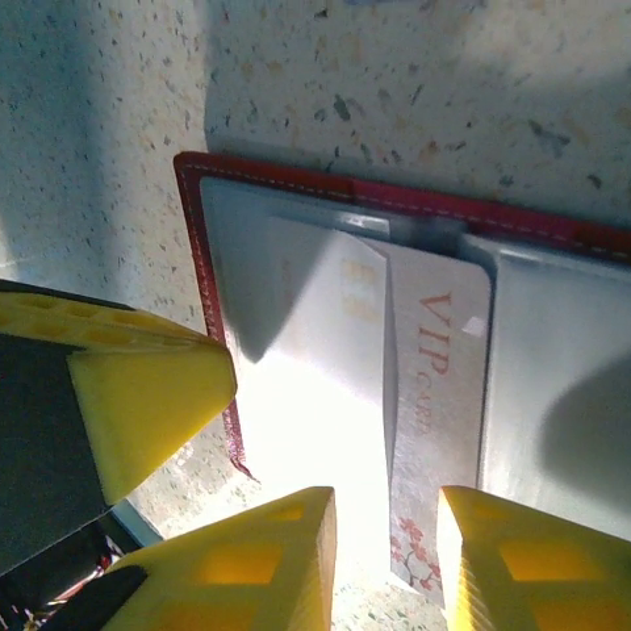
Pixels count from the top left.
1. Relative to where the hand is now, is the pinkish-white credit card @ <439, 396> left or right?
Going by the photo, right.
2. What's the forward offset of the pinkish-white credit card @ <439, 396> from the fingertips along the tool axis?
0.6 in or so.
